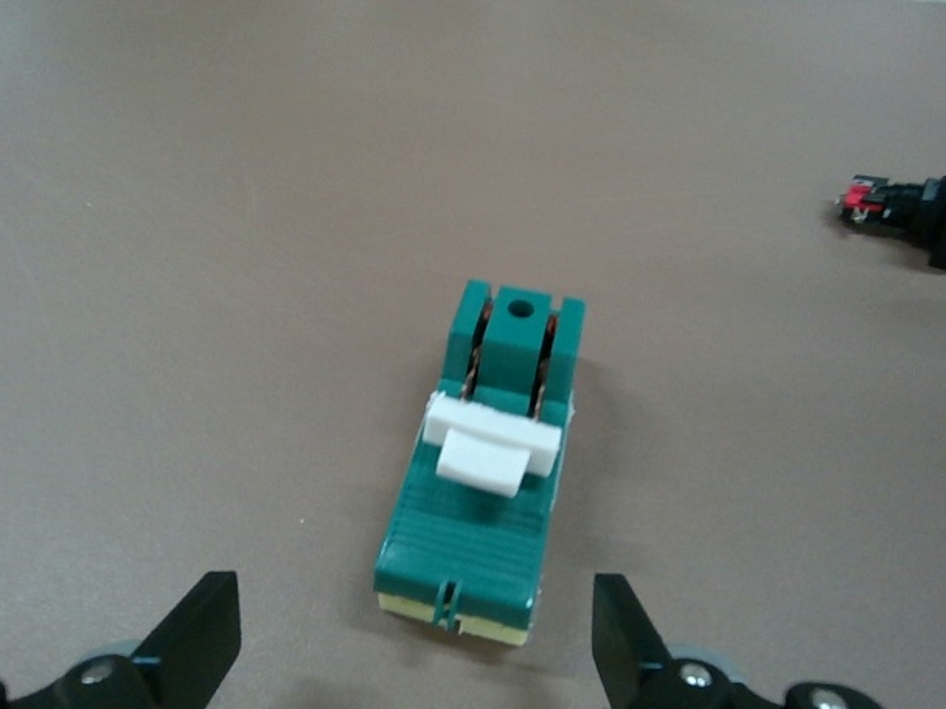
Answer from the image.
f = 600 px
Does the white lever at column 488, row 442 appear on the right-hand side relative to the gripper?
Yes

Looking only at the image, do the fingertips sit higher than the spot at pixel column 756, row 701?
Yes

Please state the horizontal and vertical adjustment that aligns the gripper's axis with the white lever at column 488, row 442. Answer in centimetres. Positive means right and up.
[2.0, 4.5]

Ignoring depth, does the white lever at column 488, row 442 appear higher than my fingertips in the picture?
Yes

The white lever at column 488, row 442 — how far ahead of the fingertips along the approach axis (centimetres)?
0.5

